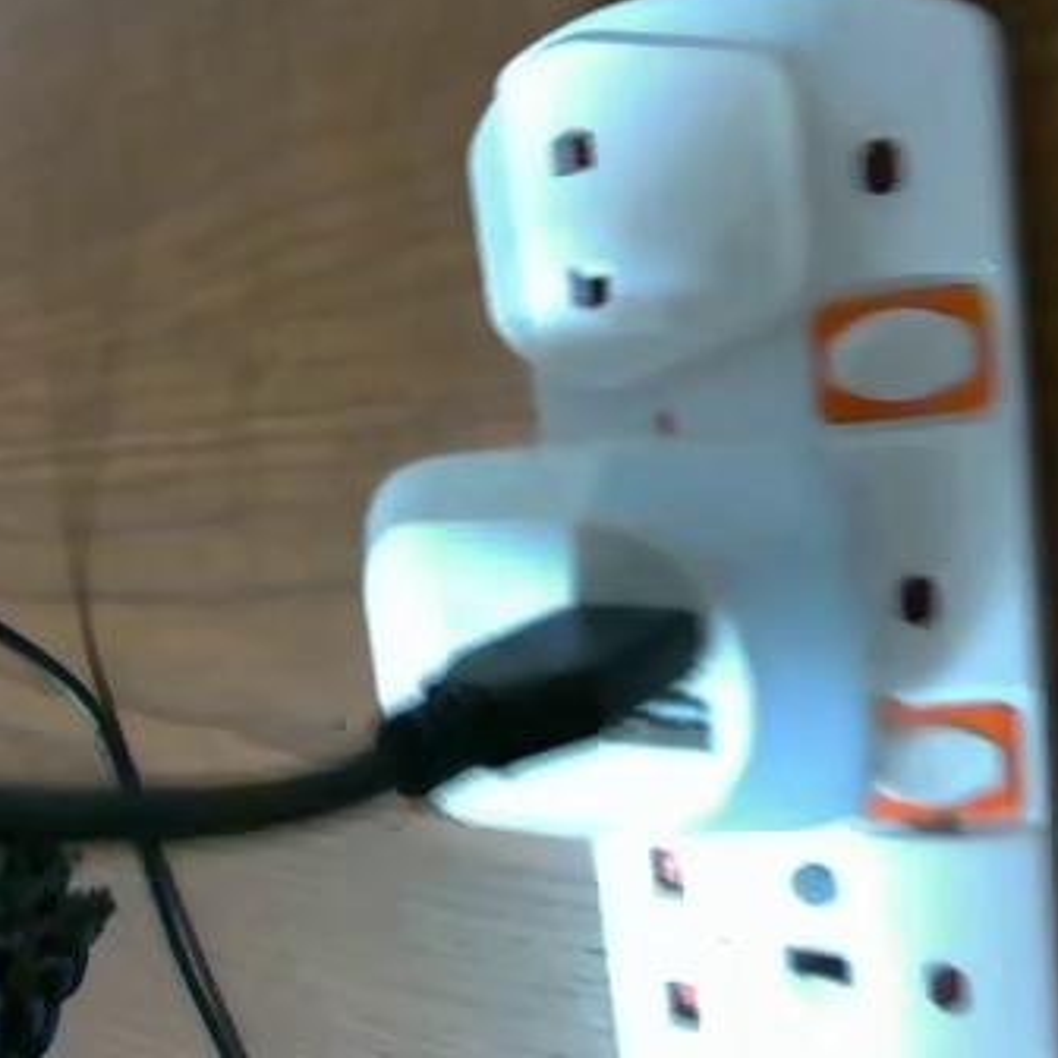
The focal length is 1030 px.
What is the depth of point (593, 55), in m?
0.135
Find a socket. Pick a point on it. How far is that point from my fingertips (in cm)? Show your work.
Where the fingertips would meet: at (536, 861), depth: about 9.5 cm
Socket: at (867, 240), depth: about 12.6 cm
Ahead = object depth - fingertip depth = 12.6 - 9.5 = 3.1 cm
Right of the fingertips: about 4.1 cm
Down from the fingertips: about -6.5 cm
Straight-line distance = sqrt(ahead^2 + right^2 + down^2) = sqrt(3.1^2 + 4.1^2 + (-6.5)^2) = 8.3 cm
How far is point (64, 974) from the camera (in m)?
0.092
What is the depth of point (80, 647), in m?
0.263
